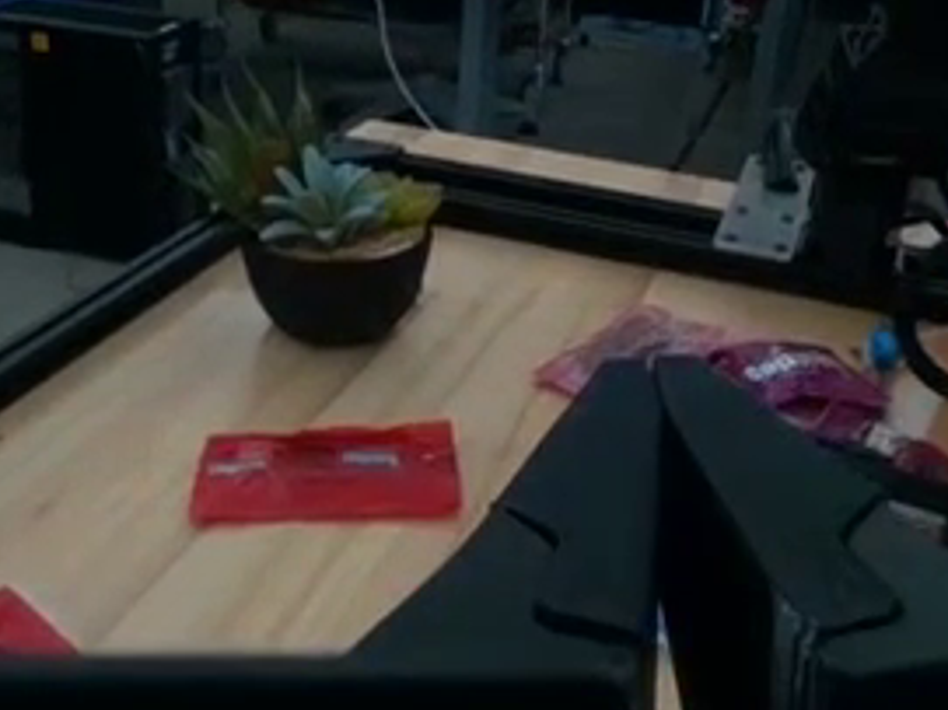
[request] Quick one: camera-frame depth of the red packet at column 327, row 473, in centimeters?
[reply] 49 cm
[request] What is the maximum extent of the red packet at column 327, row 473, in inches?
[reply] 4 in
